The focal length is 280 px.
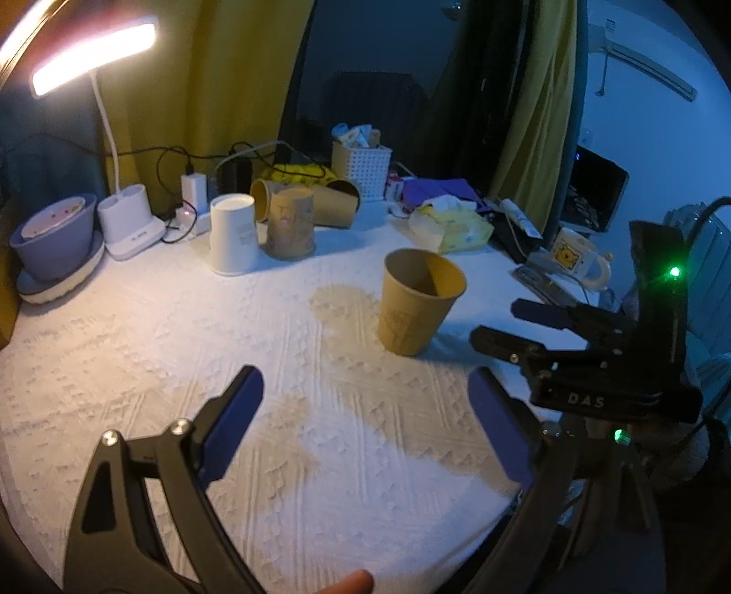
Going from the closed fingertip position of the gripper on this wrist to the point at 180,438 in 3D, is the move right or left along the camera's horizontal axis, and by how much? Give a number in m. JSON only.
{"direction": "left", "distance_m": 0.055}

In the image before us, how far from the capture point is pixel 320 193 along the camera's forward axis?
40.8 cm

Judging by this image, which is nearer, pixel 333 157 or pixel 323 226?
pixel 323 226

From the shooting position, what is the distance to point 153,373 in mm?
185

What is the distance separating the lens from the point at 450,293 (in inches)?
9.63

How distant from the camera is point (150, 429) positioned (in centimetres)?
14.7

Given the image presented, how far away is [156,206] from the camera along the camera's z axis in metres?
0.357

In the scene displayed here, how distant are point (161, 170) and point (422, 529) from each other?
21.40 inches

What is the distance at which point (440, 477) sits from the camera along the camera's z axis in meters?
0.169

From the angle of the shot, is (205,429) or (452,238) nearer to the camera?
(205,429)

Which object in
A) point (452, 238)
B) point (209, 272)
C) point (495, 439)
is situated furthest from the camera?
point (452, 238)

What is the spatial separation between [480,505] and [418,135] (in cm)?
111.3

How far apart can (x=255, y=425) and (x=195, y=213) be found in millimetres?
342

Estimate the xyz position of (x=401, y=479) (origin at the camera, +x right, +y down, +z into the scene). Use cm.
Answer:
(2.7, 12.9, 16.6)

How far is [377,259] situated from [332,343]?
16.9cm

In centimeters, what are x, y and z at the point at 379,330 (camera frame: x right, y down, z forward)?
(1.5, 3.2, 26.3)

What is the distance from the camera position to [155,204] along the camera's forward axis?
354 mm

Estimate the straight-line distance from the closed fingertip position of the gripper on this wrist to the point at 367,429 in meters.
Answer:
0.093

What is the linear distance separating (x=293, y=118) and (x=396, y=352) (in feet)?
1.667

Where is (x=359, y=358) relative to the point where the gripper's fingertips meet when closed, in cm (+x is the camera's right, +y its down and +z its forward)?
(-0.3, 2.2, 11.9)

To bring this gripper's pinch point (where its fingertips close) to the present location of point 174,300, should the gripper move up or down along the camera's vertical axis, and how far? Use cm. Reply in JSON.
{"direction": "up", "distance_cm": 2.9}

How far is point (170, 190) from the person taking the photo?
356 millimetres

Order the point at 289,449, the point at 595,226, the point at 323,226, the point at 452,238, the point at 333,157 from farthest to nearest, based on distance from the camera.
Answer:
the point at 595,226
the point at 333,157
the point at 323,226
the point at 452,238
the point at 289,449

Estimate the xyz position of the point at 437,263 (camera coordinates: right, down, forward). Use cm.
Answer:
(7.0, -3.1, 25.7)

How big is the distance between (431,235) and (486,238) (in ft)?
0.370

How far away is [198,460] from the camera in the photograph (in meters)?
0.061
